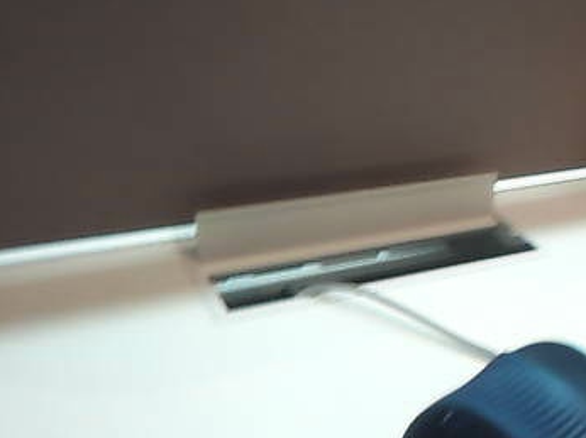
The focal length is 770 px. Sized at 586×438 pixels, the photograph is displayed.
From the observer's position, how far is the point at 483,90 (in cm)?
86.7

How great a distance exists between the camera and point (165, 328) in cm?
69.7

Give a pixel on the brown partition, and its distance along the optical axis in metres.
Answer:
[259, 38], 0.732 metres

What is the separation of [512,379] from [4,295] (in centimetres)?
47.0

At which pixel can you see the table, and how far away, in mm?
(38,425), 588 mm

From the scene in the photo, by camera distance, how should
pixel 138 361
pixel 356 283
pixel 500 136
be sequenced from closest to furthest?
1. pixel 138 361
2. pixel 356 283
3. pixel 500 136

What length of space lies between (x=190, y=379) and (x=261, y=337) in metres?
0.080

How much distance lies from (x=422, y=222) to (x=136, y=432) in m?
0.427

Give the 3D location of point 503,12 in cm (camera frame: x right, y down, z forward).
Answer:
(22.8, -22.5, 82.1)

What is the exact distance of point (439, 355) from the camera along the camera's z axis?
678 millimetres

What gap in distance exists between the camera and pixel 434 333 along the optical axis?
2.318 feet

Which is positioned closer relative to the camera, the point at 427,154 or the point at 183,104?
the point at 183,104

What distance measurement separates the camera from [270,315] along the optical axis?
723 millimetres

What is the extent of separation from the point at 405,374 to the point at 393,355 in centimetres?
2.7

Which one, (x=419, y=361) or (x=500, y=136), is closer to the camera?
(x=419, y=361)

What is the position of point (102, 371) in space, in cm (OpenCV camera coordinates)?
(-15.2, 12.4, 64.5)

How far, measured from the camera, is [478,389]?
0.471 meters

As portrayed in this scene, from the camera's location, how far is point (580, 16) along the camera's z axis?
865 mm

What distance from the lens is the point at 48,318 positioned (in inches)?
27.65
